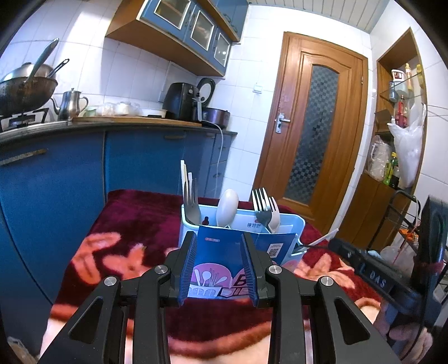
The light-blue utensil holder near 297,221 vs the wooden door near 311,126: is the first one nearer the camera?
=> yes
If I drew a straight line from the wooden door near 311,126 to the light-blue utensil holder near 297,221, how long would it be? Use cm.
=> 131.6 centimeters
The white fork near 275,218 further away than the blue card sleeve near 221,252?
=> yes
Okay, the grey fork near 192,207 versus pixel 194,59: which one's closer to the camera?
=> the grey fork near 192,207
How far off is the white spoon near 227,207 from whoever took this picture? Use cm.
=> 23.2 centimeters
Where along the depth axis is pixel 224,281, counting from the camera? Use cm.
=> 19.9 centimeters
